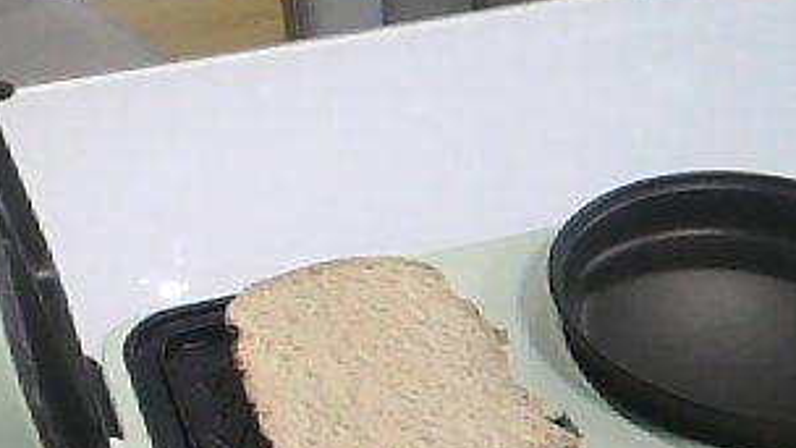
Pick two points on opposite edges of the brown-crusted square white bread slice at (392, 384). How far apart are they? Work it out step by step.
True size: about 9.7 cm
Edge pixels: (257, 418), (507, 357)
Size in pixels = sqrt((507 - 257)^2 + (418 - 357)^2) = 257 px
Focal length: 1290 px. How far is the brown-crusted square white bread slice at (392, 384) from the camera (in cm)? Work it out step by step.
Distance = focal length * true size / size in pixels = 1290 * 9.7 / 257 = 48.7 cm
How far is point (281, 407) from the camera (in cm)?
47.1
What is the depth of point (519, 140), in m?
0.75
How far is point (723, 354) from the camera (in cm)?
51.6
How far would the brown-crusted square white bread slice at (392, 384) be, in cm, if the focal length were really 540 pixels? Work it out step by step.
Distance = focal length * true size / size in pixels = 540 * 9.7 / 257 = 20.4 cm
